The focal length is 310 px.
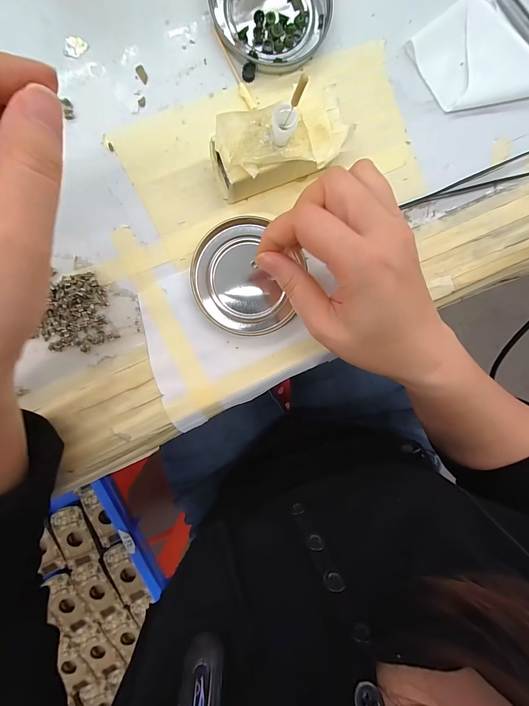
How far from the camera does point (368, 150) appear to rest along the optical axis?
227 millimetres

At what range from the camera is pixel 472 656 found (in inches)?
4.58

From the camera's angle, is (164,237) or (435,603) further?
(164,237)

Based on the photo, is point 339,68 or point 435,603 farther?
point 339,68

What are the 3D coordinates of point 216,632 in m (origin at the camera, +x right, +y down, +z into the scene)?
(-0.024, 0.137, 0.153)

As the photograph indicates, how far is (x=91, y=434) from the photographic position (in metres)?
0.215

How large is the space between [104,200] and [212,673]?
0.270 m

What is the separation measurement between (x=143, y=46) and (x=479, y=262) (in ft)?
0.922

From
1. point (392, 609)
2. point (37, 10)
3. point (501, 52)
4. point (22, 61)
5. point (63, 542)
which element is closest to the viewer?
point (22, 61)

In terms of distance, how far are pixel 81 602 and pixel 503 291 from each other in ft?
4.462

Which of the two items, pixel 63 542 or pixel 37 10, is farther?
pixel 63 542

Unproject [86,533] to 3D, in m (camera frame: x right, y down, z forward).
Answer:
(-0.286, 0.290, 0.502)

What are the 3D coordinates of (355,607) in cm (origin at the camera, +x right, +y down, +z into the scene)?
(4.5, 12.5, 15.3)

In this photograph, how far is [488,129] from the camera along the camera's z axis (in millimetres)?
231

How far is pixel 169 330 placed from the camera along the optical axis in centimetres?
22.1

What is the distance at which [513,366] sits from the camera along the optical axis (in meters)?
1.213

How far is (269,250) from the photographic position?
0.181m

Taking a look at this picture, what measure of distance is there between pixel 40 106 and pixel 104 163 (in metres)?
0.106

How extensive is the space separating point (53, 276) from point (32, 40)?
0.149 meters

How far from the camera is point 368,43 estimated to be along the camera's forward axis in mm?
220

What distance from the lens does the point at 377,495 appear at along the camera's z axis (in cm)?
20.8

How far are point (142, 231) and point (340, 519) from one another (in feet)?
0.767

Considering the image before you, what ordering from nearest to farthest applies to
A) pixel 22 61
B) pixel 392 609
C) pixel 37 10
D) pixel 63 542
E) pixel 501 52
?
pixel 22 61
pixel 392 609
pixel 37 10
pixel 501 52
pixel 63 542
